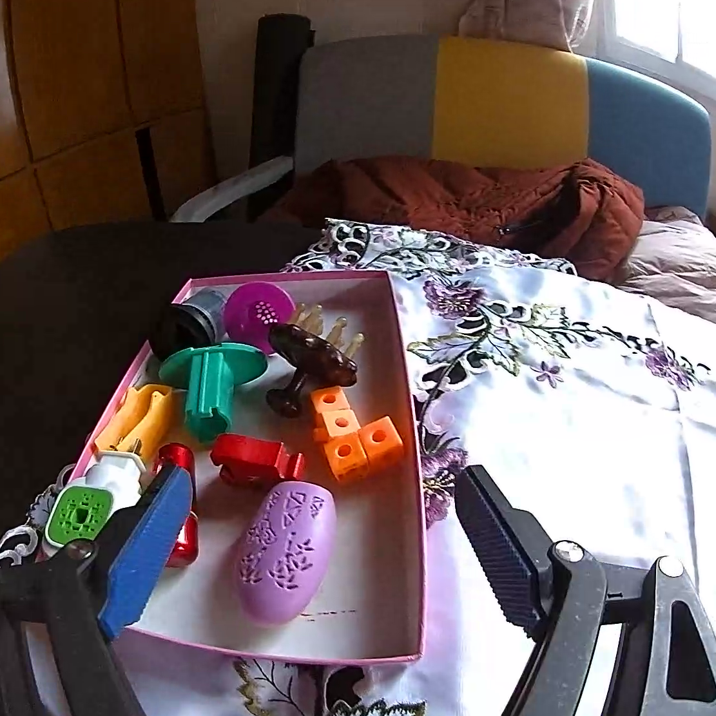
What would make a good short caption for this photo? Colourful odds and ends in a box
Actual length of the object at <254, 457>, please. 49 mm
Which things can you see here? I can see a shallow box of small colourful plastic objects, a floral cloth, a rust-brown padded garment, a multicoloured headboard and two gripper fingers.
I want the one farther from the camera, the white flowered cloth at <615, 425> or the pink tray at <416, 490>. the white flowered cloth
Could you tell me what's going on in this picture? A gripper is held over a shallow pink-edged box filled with assorted small items, including orange cubes and a purple oval piece with a carved pattern. The box rests partly on a white cloth with floral embroidery. Behind it are a padded rust-brown garment and a grey, yellow and blue headboard beside a bright window.
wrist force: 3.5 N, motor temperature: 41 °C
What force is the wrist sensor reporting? The wrist sensor is reporting a force of 3.5 N.
